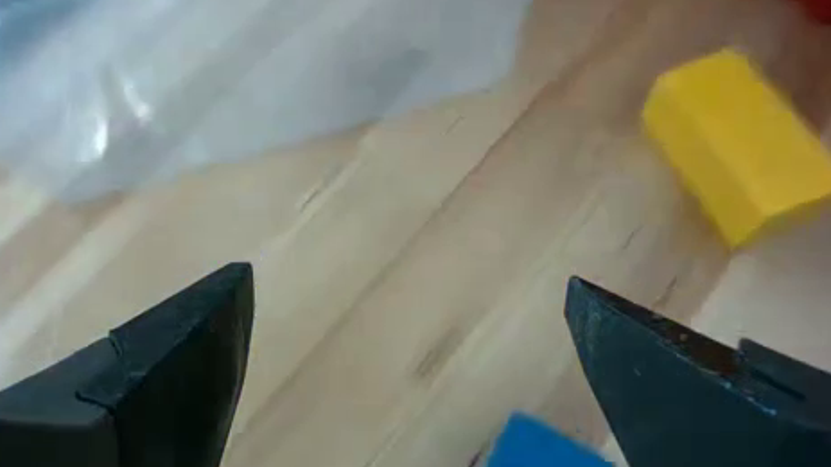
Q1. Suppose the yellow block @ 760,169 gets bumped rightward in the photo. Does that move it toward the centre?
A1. no

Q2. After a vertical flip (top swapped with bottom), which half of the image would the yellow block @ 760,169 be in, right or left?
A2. right

